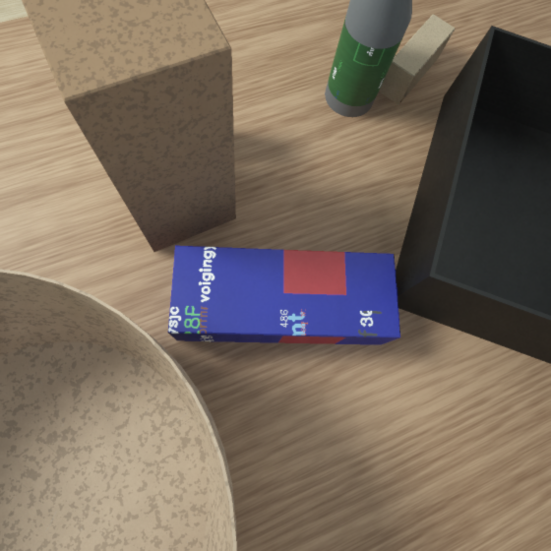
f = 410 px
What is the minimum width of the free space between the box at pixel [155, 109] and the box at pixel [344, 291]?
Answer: 0.7in.
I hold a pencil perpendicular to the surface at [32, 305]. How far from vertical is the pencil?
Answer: 82 degrees.
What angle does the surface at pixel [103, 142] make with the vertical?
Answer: 0 degrees.
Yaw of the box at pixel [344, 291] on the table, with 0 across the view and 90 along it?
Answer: 1 degree.
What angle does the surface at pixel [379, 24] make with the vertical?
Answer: 22 degrees.
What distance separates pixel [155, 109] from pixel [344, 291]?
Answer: 6.6in.
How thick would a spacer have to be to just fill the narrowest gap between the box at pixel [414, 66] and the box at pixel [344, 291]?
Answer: 6.7in.
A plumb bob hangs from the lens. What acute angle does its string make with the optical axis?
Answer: 17 degrees.
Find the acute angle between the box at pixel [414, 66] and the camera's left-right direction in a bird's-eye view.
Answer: 52 degrees.
